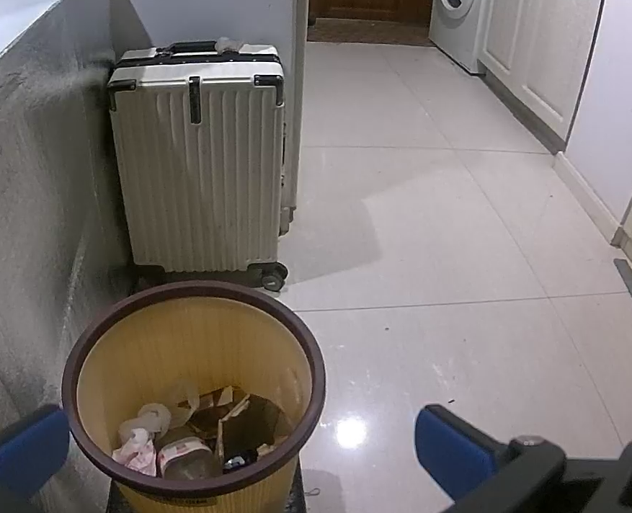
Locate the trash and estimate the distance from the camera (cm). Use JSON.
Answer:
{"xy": [199, 436], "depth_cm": 57.5}

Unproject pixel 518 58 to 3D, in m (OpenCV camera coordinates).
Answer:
(0.895, -0.851, 2.103)

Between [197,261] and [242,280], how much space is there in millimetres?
128

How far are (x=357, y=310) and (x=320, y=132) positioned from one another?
0.893m

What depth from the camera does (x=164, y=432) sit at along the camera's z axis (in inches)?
22.87

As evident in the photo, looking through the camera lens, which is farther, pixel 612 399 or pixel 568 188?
pixel 568 188

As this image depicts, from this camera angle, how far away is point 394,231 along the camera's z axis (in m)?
1.502

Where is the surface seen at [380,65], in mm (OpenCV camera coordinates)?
(337, -953, 2560)

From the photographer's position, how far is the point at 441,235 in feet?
4.932

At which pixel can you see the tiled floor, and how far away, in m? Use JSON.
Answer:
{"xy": [451, 246], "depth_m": 1.476}

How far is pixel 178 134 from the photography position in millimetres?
1000

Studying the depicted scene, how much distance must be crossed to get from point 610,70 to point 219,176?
1319 millimetres

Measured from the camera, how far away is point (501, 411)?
3.482 feet

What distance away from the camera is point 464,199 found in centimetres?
165.7

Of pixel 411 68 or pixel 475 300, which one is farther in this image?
pixel 411 68

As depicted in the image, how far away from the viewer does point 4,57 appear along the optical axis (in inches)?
18.69

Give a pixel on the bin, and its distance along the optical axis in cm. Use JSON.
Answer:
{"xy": [195, 390], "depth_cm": 62.7}

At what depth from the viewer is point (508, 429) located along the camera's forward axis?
1.030 meters

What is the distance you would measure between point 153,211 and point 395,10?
8.289 ft
